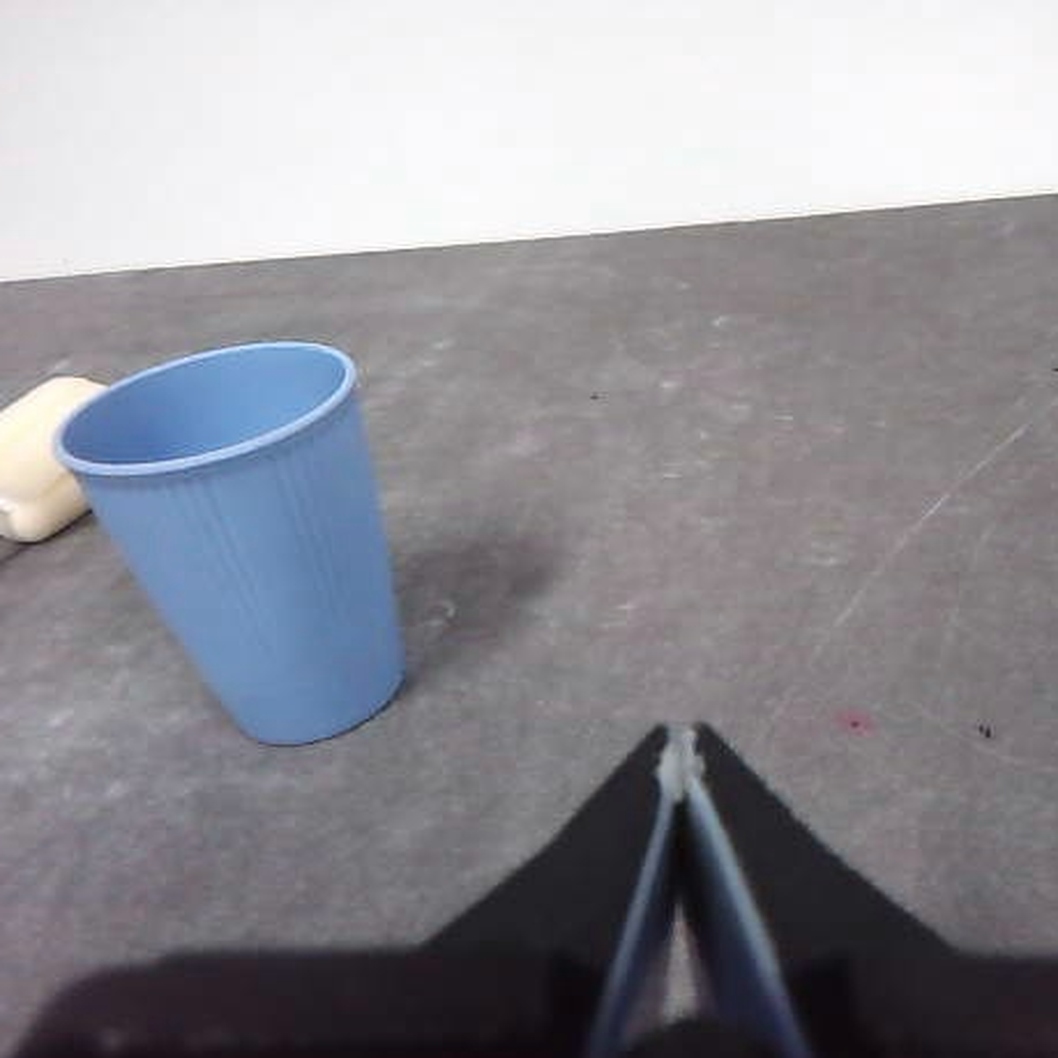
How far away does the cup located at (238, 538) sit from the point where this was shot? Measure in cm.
about 25 centimetres
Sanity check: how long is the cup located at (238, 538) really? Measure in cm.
about 12 centimetres
